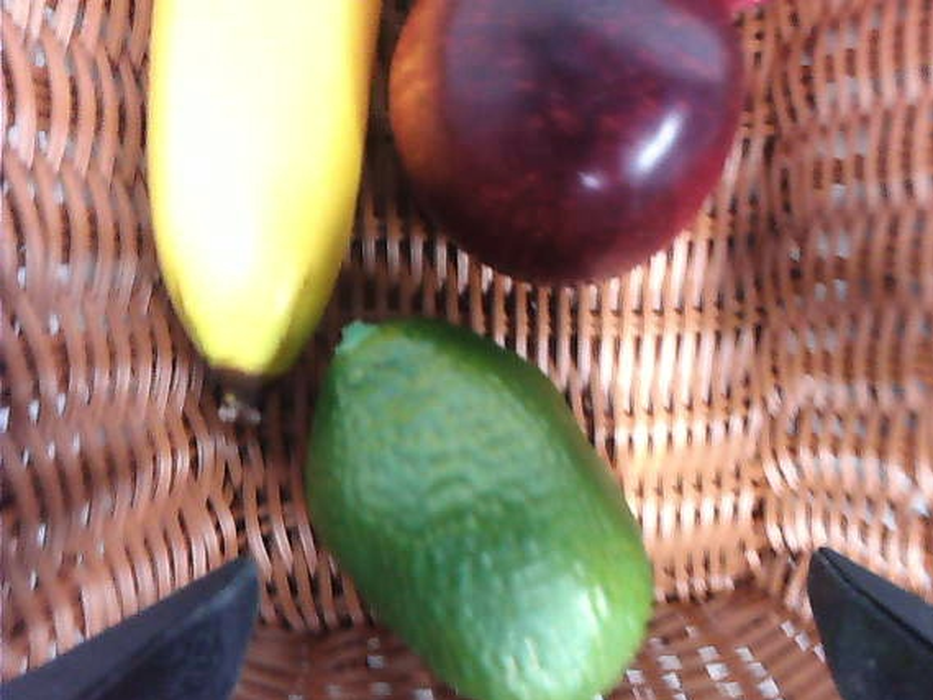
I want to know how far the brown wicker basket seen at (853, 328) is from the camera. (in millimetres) Its depth is about 167 mm.
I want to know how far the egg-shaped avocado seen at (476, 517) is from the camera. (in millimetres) Its depth is about 129 mm.
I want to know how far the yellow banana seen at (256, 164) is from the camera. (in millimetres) Its depth is about 134 mm.
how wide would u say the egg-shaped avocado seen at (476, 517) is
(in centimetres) I'd say 5.3 cm.
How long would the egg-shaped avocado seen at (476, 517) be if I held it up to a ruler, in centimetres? Somewhere around 8.7 cm.
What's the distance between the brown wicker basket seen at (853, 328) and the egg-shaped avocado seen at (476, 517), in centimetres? Estimated: 9.7 cm.
